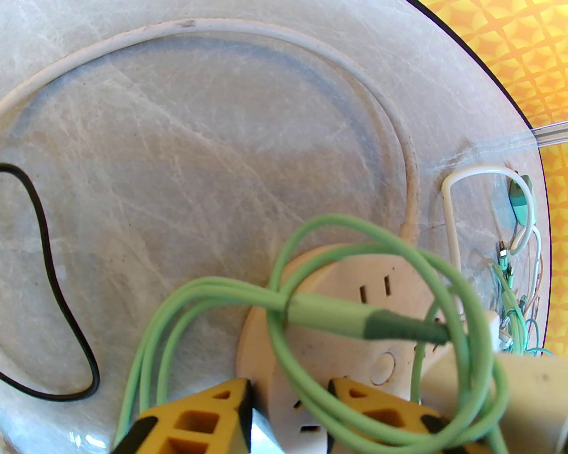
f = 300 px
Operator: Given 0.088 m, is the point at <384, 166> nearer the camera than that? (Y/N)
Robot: N
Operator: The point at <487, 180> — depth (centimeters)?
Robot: around 22.2 cm
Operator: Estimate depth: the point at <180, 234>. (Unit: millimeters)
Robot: around 100 mm
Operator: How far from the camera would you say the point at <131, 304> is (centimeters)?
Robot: around 9.0 cm
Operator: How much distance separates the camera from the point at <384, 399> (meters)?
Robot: around 0.070 m
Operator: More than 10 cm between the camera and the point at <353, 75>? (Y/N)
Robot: Y
